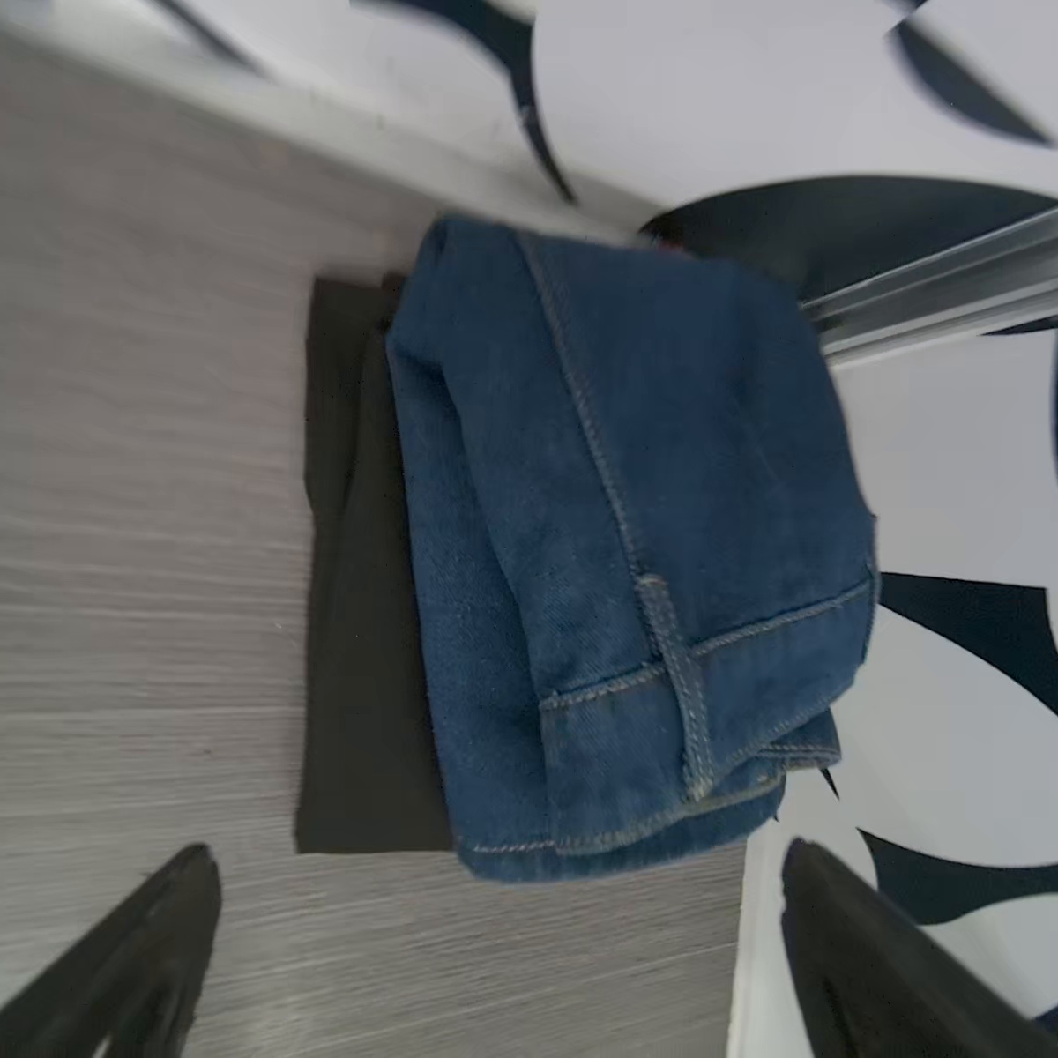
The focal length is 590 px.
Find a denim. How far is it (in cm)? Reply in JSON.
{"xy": [639, 519], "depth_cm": 19.0}
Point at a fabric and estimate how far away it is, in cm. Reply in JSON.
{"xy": [368, 806], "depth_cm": 24.3}
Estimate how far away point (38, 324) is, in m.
0.200
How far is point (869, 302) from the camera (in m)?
0.350
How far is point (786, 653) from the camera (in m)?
0.223
